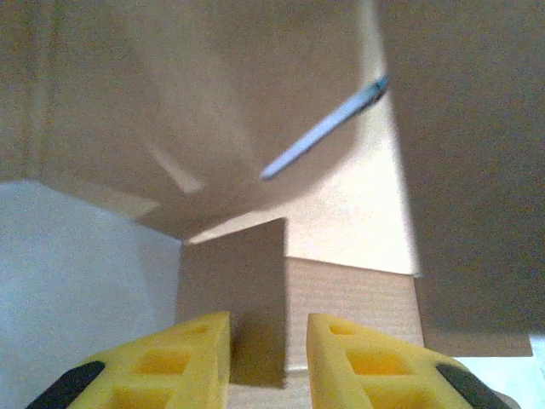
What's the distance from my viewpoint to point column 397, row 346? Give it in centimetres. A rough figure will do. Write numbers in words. seven centimetres
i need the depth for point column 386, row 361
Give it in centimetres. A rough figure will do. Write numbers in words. seven centimetres
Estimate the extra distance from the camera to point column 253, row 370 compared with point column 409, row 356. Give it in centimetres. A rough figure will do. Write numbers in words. two centimetres
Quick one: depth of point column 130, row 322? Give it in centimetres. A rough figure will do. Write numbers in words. eleven centimetres
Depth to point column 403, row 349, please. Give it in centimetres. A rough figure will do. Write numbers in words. seven centimetres
